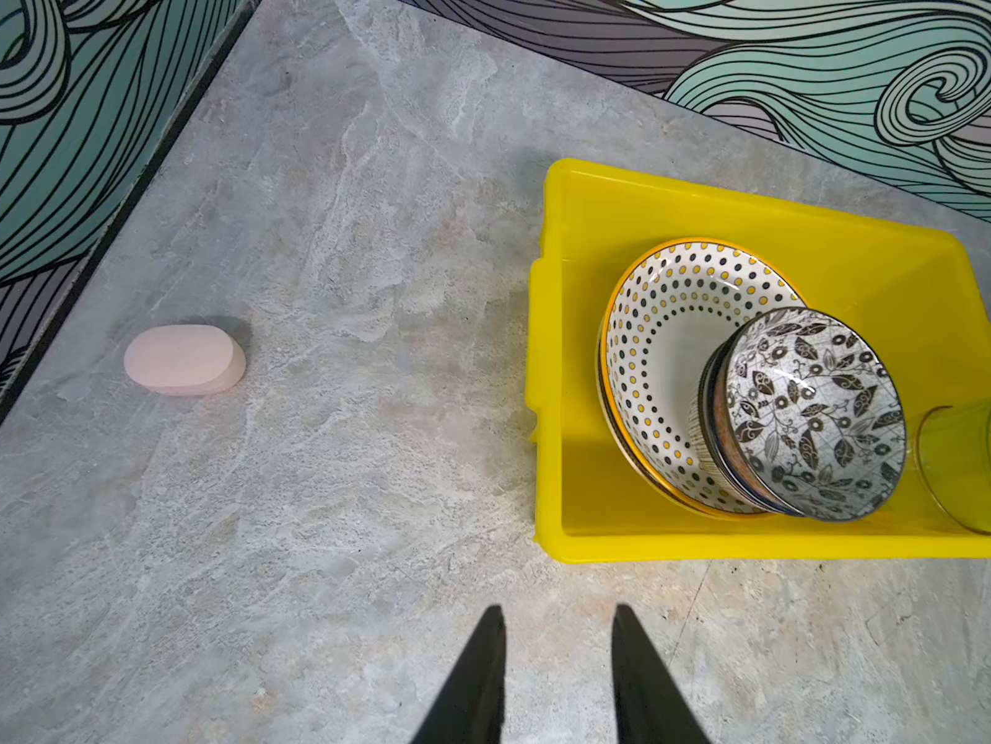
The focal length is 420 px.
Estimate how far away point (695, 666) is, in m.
0.304
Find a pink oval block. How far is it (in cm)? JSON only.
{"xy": [184, 360], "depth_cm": 26.6}
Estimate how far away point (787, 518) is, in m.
0.278
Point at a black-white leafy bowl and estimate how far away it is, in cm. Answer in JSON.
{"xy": [814, 413], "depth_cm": 28.3}
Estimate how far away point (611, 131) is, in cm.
43.9
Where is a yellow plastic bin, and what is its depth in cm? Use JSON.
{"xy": [775, 547], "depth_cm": 23.9}
